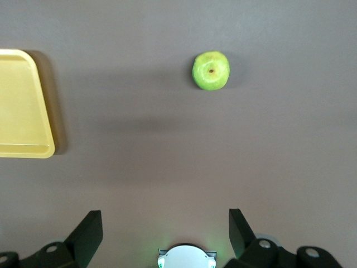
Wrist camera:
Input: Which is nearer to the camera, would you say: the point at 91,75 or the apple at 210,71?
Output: the apple at 210,71
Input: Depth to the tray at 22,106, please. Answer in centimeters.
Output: 53.1 cm
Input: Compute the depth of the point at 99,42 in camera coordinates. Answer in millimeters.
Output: 470 mm
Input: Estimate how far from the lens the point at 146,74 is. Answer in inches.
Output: 19.3 in
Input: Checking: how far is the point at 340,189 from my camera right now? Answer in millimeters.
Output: 573 mm
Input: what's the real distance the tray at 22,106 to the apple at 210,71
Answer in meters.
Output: 0.469 m
